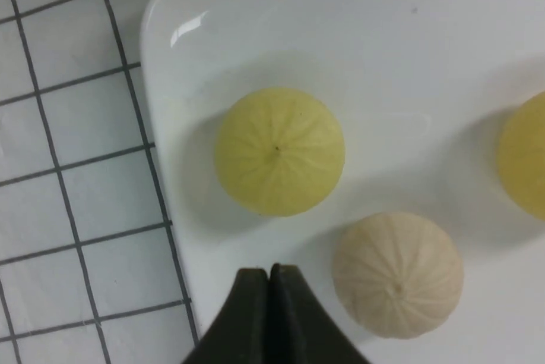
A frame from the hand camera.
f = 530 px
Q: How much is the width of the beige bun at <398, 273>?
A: 5.0cm.
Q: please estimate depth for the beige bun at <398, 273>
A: 20.0cm.
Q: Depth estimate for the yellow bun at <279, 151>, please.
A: 20.5cm.
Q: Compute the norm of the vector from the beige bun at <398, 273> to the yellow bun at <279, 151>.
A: 6.3cm.
